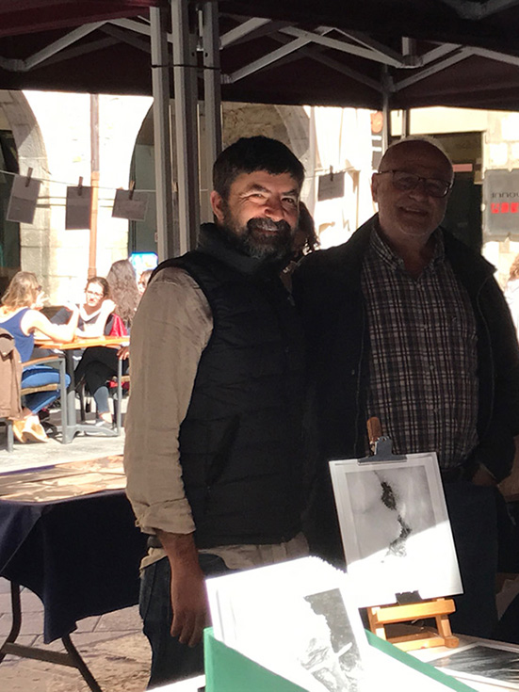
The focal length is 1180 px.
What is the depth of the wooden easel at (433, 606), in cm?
148.5
